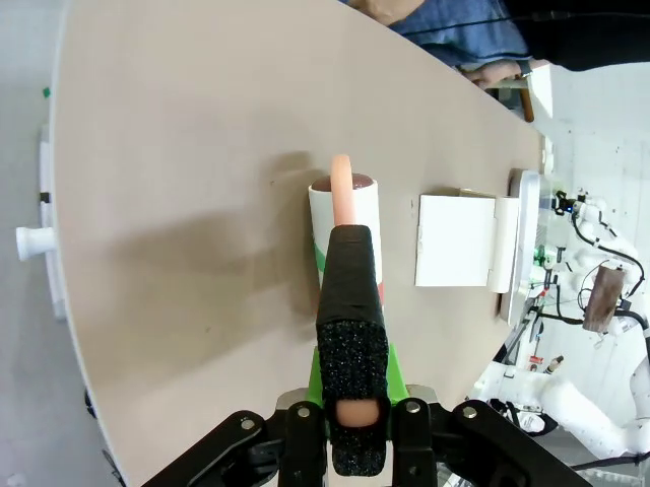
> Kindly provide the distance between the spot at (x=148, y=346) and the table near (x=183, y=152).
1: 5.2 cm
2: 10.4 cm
2: 10.4 cm
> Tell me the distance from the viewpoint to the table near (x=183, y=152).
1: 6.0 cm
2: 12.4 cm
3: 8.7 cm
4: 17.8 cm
4: 17.8 cm
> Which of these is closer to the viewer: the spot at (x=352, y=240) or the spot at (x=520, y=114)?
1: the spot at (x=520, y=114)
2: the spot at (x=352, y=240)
2: the spot at (x=352, y=240)
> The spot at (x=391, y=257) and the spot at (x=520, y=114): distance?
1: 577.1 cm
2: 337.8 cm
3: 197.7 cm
2: 337.8 cm
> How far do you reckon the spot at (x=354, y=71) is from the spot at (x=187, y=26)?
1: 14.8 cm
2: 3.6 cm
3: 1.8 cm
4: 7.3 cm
1: 14.8 cm
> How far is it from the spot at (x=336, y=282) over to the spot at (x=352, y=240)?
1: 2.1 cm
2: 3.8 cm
2: 3.8 cm
